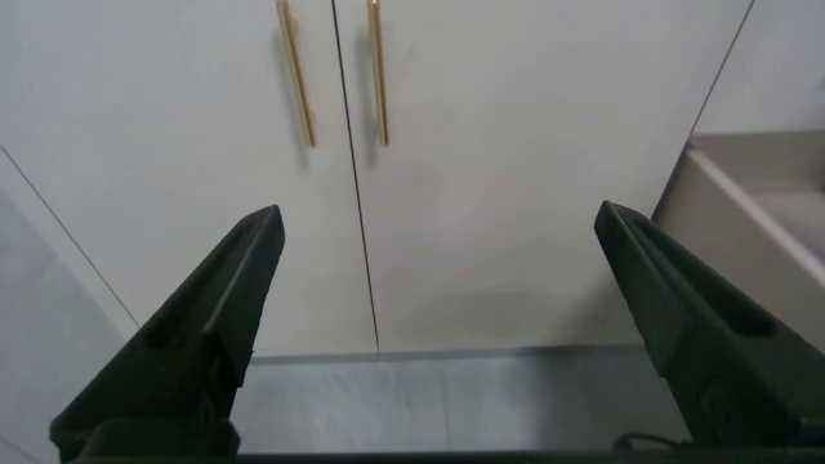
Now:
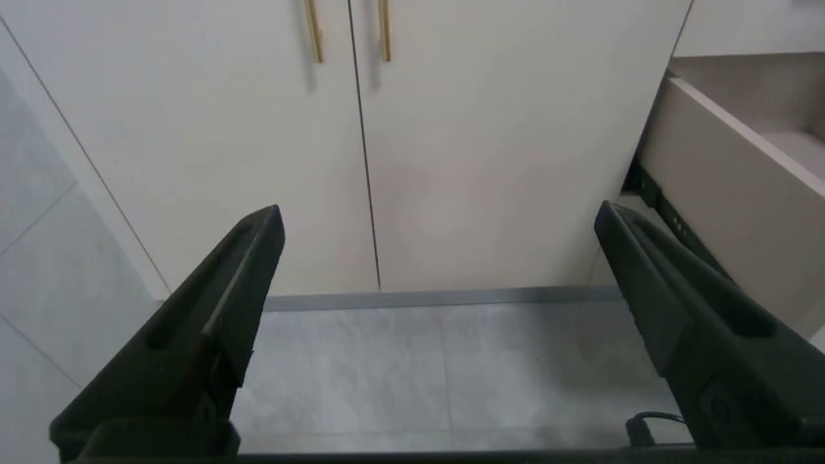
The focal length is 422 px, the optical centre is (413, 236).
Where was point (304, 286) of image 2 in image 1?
[299, 347]
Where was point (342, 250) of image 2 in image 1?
[338, 314]
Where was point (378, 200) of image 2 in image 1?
[376, 269]
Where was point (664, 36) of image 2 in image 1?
[685, 114]
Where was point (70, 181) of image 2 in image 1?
[46, 256]
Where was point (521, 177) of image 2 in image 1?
[528, 246]
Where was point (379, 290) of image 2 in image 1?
[377, 349]
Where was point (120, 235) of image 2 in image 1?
[103, 303]
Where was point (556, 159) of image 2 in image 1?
[565, 229]
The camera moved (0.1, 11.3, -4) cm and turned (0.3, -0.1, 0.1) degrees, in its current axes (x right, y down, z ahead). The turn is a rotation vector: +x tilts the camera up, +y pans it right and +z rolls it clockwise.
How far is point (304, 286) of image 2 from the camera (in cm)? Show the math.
Match in image 1: (299, 347)
Lens distortion: small
Without the rotation = (299, 347) rotated by (-0.3, 0.1, -0.1) degrees = (300, 350)
Shift in y = 350 - 286 = 64 px
Pixels from centre = 350 - 236 = 114 px
Depth = (focal length × move down - pixels from centre × move ahead) / shift = (422 × 11.3 - 114 × (-4)) / 64 = (4768.6 - (-456)) / 64 = 5224.6 / 64 = 81.6 cm
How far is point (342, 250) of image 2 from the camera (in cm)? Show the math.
Match in image 1: (338, 314)
Lens distortion: small
Without the rotation = (338, 314) rotated by (-0.3, 0.1, -0.1) degrees = (339, 316)
Shift in y = 316 - 250 = 66 px
Pixels from centre = 316 - 236 = 80 px
Depth = (focal length × move down - pixels from centre × move ahead) / shift = (422 × 11.3 - 80 × (-4)) / 66 = (4768.6 - (-320)) / 66 = 5088.6 / 66 = 77.1 cm
